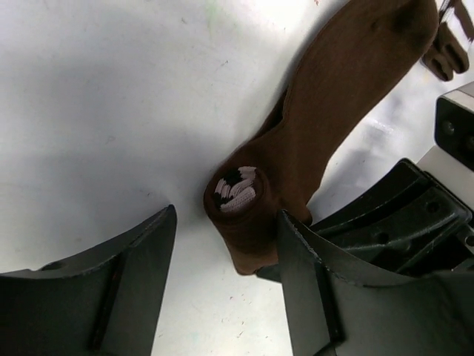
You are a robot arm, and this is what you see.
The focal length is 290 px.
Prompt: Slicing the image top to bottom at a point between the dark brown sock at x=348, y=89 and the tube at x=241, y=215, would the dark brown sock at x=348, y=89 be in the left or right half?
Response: right

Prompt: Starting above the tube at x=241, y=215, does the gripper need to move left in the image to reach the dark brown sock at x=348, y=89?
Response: no

